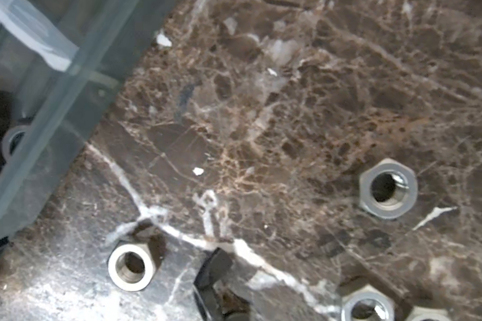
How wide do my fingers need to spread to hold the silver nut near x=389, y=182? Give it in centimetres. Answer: 2 centimetres
